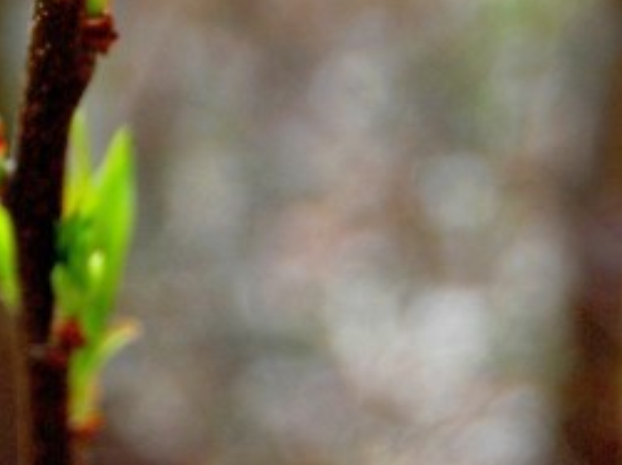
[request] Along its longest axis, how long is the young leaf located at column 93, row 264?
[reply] ~2.4 cm
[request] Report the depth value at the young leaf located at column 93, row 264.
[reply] ~17.1 cm
